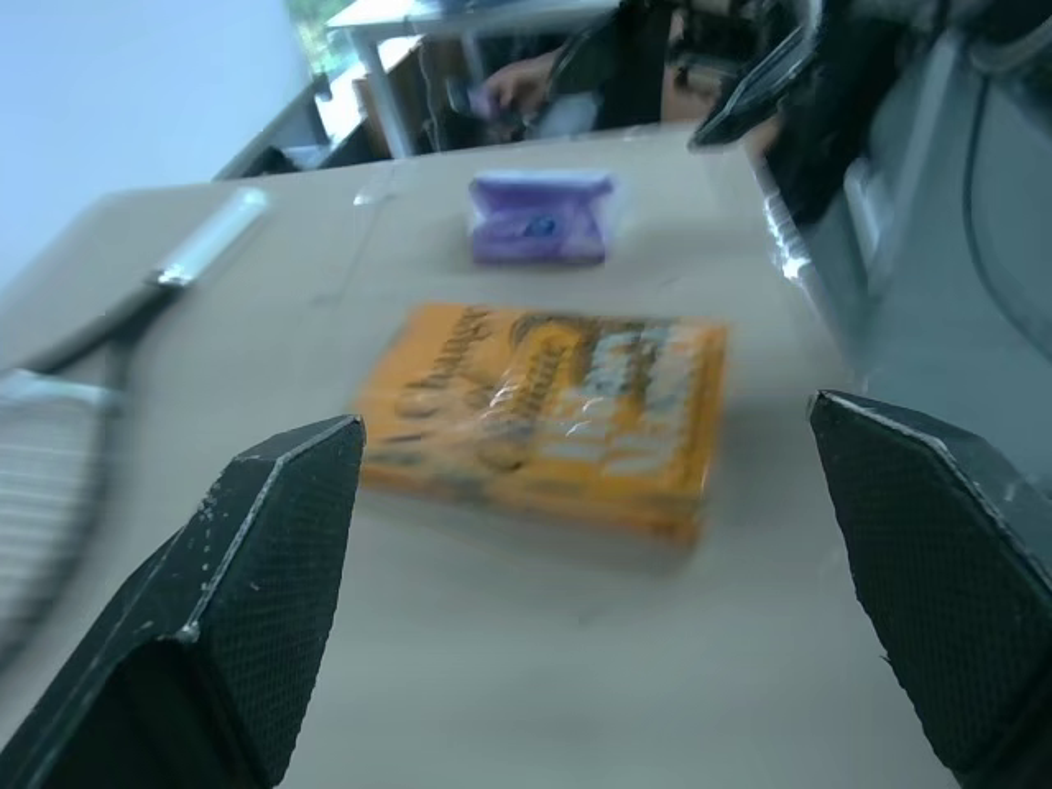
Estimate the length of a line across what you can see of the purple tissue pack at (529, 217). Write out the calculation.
True span ≈ 12.2 cm
Endpoints: (474, 217), (612, 217)
Span in the image = 612 - 474 = 138 px
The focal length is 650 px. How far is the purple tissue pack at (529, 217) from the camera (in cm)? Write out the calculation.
Distance from the camera = focal length · true span / span in the image = 650 · 12.2 / 138 = 57.5 cm
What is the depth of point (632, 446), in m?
0.365
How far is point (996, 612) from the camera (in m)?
0.062
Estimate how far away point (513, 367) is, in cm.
42.8
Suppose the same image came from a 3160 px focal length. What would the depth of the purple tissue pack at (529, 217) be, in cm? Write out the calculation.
Distance from the camera = focal length · true span / span in the image = 3160 · 12.2 / 138 = 279.4 cm
